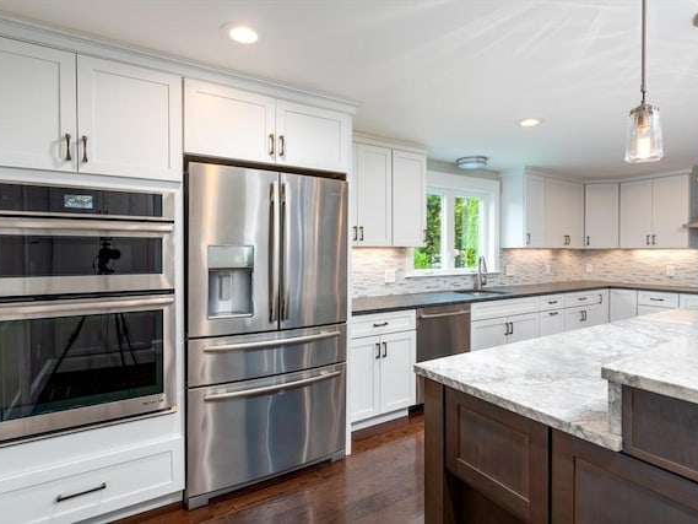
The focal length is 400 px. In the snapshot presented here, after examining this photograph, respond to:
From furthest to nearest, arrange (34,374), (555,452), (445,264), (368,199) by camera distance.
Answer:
(445,264), (368,199), (34,374), (555,452)

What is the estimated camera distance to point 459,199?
14.7ft

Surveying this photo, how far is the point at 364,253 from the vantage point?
3596 mm

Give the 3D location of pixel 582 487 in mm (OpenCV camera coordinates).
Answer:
(625, 605, 1051)

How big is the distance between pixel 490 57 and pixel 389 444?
8.21ft

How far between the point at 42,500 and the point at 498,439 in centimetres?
198

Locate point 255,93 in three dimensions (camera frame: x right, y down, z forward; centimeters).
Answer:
(-53, -96, 226)

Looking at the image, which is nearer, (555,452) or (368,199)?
(555,452)

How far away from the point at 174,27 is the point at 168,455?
2.04 meters

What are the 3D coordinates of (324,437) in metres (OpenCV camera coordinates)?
(-0.15, 1.09, 2.47)

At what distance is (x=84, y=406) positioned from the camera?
1856 mm

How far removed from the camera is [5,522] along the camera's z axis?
1725mm

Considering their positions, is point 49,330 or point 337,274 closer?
point 49,330

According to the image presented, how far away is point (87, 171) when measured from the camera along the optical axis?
186 cm

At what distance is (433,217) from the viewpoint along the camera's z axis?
4.26m

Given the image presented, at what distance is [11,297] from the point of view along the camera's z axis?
1.70 m

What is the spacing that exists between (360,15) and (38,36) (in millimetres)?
1398

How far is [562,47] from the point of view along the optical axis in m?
1.85

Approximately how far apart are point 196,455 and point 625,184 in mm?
5524

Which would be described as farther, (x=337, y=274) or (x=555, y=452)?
(x=337, y=274)

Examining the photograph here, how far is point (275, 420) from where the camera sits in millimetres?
2279

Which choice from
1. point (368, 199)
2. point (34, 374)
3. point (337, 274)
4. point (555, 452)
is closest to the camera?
point (555, 452)

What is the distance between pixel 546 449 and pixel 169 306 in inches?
69.3
